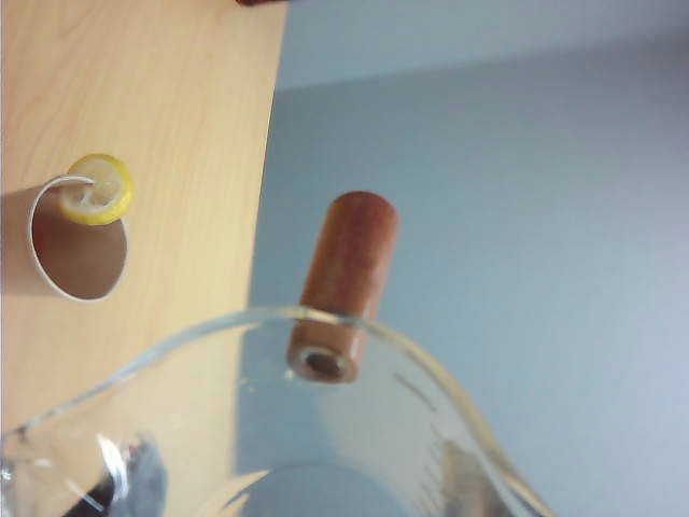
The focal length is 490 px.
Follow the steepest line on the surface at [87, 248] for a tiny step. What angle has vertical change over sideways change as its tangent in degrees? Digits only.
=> 81
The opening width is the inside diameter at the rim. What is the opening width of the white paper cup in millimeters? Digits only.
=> 70
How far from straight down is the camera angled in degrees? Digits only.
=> 76
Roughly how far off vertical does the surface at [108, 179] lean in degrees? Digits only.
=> 31
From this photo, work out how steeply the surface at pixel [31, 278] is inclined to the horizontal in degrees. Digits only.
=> 83
